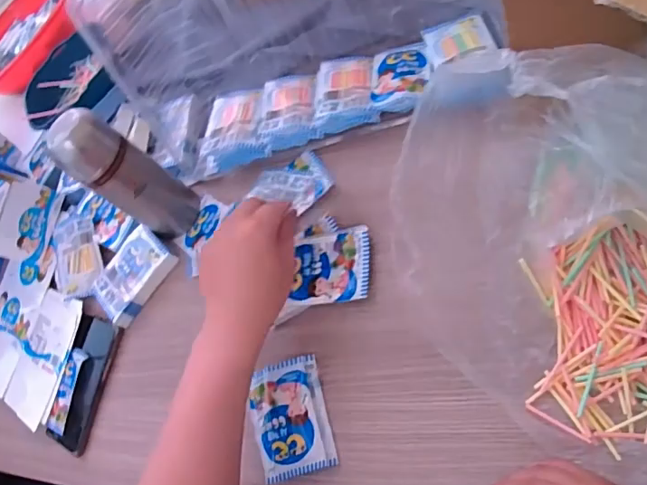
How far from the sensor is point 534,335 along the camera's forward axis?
42.5 cm

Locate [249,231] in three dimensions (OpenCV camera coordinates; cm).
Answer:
(-6.0, -0.9, 45.1)

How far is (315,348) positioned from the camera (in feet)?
1.70

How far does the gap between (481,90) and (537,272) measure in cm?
15.5

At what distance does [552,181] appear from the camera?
1.488 ft

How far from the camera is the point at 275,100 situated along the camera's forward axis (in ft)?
2.01

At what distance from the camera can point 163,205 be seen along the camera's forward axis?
0.61 metres

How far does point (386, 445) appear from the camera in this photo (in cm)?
44.8

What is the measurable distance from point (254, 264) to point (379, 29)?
1.070 feet

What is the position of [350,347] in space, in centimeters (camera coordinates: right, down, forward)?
(2.4, 9.4, 49.7)

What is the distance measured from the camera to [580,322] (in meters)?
0.41

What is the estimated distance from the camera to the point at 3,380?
659mm

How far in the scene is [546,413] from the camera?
40.4cm

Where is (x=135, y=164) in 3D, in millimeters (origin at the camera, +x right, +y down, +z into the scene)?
(-192, -82, 544)
